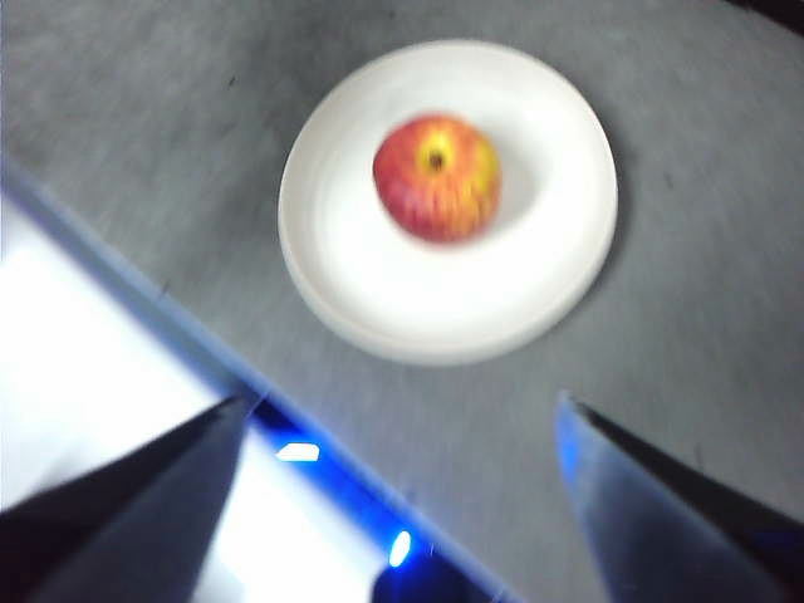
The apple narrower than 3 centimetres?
no

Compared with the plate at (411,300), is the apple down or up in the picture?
up

